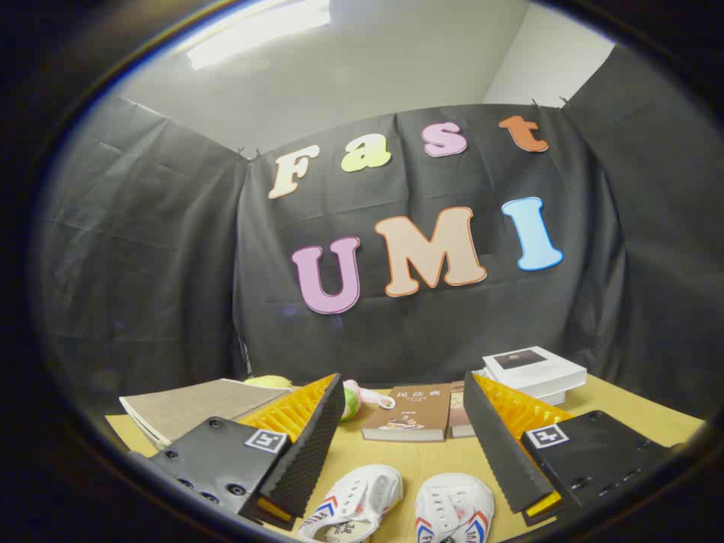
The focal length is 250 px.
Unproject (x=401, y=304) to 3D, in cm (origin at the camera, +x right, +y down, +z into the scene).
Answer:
(14.8, 14.3, 92.3)

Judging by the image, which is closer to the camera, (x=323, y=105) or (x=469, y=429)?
(x=469, y=429)

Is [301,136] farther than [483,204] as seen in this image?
Yes

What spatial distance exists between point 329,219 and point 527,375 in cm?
99.0

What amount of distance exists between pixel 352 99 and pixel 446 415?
1675 mm

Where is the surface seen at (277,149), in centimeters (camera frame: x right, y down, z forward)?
(-56.1, -85.3, 129.6)

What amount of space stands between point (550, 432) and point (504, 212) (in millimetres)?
984

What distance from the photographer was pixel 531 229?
30.65 inches

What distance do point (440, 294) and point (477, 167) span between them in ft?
2.136

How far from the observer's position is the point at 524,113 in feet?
2.789

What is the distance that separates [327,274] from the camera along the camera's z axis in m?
1.039

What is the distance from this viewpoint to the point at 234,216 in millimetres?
1194

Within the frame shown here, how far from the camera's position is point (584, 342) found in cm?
60.8

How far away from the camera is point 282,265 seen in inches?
43.05

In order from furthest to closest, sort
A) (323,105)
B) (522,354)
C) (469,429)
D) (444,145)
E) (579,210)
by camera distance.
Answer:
1. (323,105)
2. (444,145)
3. (579,210)
4. (522,354)
5. (469,429)

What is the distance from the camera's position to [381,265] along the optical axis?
96.6cm

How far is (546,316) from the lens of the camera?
2.300 ft

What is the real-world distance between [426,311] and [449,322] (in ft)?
0.330

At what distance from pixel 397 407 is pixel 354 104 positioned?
1631 mm

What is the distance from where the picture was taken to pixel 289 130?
1244 millimetres

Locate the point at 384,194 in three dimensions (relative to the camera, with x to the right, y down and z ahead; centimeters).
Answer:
(8.5, -38.1, 101.4)

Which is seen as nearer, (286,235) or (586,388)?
(586,388)

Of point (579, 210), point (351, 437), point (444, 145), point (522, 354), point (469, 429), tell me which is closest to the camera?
point (469, 429)
